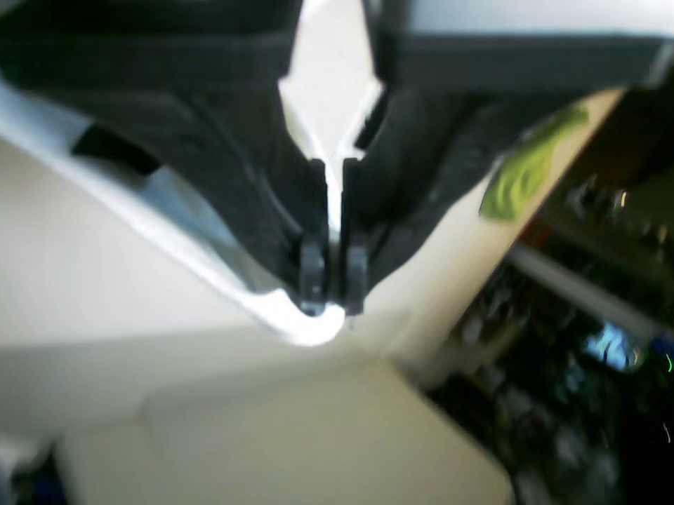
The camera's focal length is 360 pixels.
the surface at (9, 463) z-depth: 16.6 inches
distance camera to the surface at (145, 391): 20.1 inches
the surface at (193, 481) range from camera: 20.3 inches
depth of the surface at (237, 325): 22.2 inches
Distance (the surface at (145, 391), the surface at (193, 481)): 5.5 inches
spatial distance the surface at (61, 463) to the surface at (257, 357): 11.0 inches
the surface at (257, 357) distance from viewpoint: 25.5 inches
